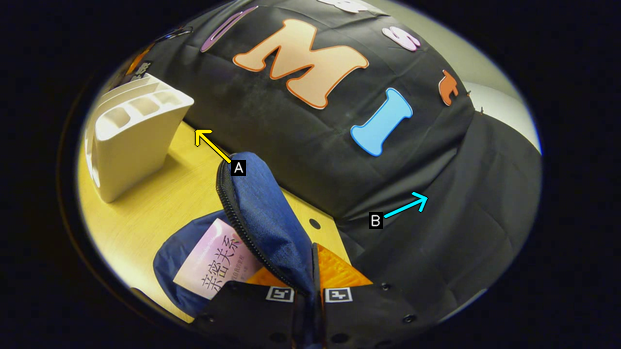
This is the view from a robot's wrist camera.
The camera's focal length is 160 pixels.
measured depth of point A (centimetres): 45
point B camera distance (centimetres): 64
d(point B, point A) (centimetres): 109
